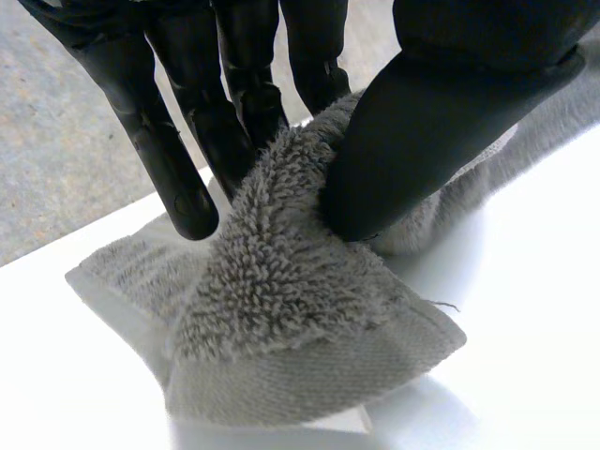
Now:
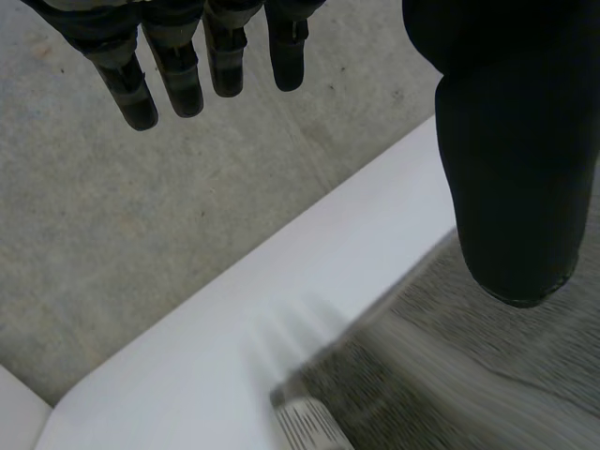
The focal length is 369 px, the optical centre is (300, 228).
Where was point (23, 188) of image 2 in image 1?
out of view
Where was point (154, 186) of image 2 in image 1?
[55, 90]
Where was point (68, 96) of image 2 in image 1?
out of view
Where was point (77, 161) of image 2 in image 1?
out of view
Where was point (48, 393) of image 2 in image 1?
out of view
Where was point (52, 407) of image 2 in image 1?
out of view
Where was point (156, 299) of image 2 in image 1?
[40, 222]
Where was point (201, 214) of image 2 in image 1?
[109, 135]
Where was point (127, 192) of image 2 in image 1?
[19, 90]
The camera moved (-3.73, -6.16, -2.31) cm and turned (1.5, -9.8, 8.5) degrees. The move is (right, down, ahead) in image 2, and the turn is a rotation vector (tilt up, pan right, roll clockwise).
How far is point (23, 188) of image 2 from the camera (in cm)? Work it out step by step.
In image 1: out of view, so can't triangulate
Estimated depth ≈ 51.3 cm
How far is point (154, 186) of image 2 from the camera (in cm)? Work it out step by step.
In image 1: (55, 90)
Lens distortion: small
With the camera's turn undone = (55, 90) rotated by (-1.5, 9.8, -8.5) degrees = (124, 143)
Disparity in y = 143 − 186 = -43 px
Pixels from centre = 143 − 228 = -85 px
Depth = (focal length × move down − pixels from centre × move ahead) / disparity = (369 × (-6.16) − (-85) × (-2.31)) / (-43) = (-2273.04 − 196.35) / (-43) = -2469.39 / (-43) = 57.4 cm
